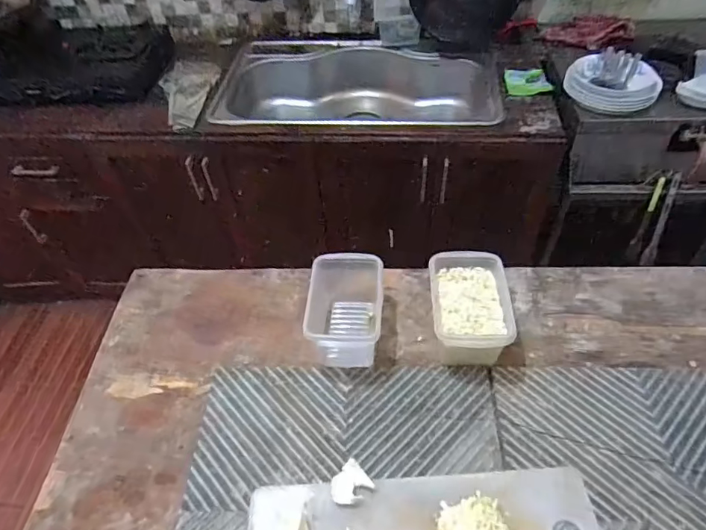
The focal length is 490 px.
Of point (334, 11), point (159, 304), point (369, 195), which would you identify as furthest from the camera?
point (334, 11)

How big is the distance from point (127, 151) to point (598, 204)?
137.7 centimetres

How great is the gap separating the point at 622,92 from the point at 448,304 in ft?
2.988

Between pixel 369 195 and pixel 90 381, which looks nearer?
pixel 90 381

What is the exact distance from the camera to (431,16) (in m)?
1.555

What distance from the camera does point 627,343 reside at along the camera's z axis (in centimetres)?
71.0

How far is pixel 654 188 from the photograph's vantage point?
1.283 metres

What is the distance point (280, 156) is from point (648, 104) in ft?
3.242

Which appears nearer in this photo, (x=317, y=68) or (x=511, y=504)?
(x=511, y=504)

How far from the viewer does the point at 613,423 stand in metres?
0.629

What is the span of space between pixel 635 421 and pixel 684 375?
4.24 inches

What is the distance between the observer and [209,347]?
2.491 feet

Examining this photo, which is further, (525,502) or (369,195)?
(369,195)

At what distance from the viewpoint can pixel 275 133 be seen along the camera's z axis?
142.0 centimetres

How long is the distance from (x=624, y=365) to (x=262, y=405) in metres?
0.514

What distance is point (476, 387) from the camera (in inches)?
26.58

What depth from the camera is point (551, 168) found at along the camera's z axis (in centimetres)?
135.0

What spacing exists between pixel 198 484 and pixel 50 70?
176.6cm

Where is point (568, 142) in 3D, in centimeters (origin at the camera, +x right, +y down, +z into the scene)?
(57.9, -33.0, 131.0)

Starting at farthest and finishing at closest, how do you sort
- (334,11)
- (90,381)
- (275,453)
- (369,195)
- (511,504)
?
(334,11) → (369,195) → (90,381) → (275,453) → (511,504)

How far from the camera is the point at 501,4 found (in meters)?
1.486

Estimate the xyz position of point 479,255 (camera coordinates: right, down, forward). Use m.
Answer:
(0.186, -0.014, 0.716)

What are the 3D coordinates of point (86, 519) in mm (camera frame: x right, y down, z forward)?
(-332, 317, 608)
